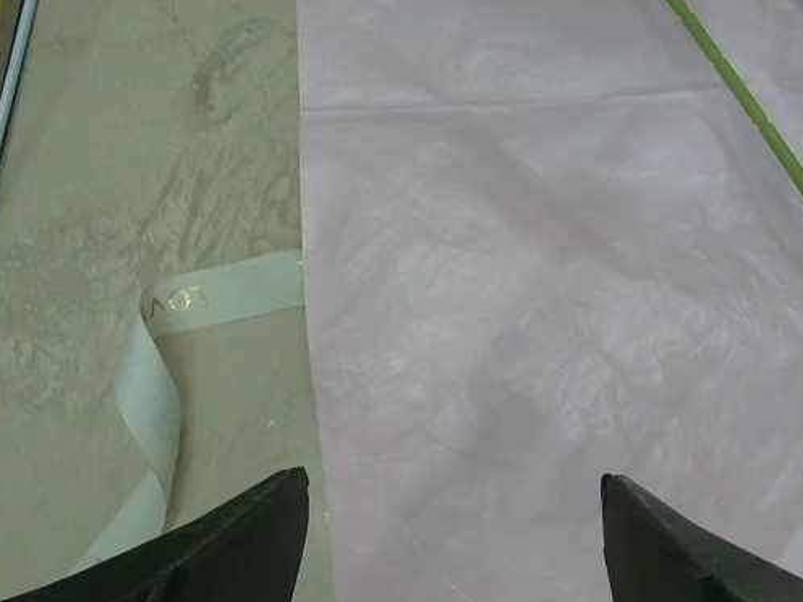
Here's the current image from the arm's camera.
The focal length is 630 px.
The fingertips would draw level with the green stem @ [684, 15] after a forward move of 19.9 cm.
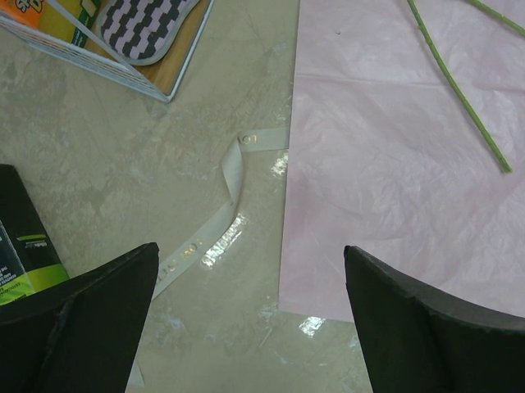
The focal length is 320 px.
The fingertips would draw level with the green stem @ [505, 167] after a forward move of 16.7 cm.
